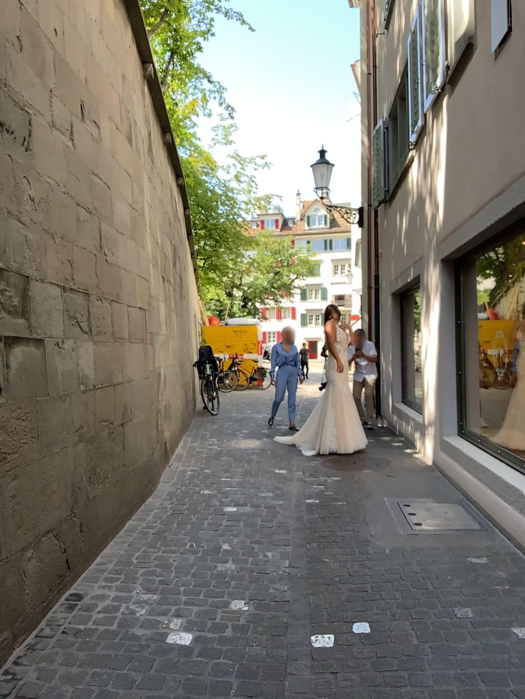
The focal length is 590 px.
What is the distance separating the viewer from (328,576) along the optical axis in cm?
325

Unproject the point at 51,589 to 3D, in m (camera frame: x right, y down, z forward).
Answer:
(-1.05, 1.20, 2.92)

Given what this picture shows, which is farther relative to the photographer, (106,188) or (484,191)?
(106,188)

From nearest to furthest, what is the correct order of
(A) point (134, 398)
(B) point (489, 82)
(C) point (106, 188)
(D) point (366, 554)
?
(D) point (366, 554) → (B) point (489, 82) → (C) point (106, 188) → (A) point (134, 398)

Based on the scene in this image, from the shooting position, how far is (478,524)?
4.05 meters

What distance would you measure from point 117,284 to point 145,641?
8.70ft

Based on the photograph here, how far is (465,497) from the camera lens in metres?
4.64

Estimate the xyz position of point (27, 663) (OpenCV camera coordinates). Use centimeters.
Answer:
(-98, 131, 243)

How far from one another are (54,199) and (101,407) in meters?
1.35

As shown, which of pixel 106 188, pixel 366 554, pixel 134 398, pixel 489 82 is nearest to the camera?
pixel 366 554

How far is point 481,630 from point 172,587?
5.08ft

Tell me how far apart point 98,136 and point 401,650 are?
3757 millimetres

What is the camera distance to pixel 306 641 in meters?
2.59

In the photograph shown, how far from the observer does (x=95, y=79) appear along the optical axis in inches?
168

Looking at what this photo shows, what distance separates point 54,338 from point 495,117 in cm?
306

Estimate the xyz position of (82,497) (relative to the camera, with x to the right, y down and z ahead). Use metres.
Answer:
(-1.04, 0.86, 3.38)

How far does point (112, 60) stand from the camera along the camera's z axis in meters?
4.96

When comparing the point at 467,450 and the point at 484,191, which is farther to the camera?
the point at 467,450

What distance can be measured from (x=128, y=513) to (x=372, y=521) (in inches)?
69.6

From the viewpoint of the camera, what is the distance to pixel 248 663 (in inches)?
95.6

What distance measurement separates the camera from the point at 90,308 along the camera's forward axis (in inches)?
148

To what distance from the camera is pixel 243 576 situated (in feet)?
10.8

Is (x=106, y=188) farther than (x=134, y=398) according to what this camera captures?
No
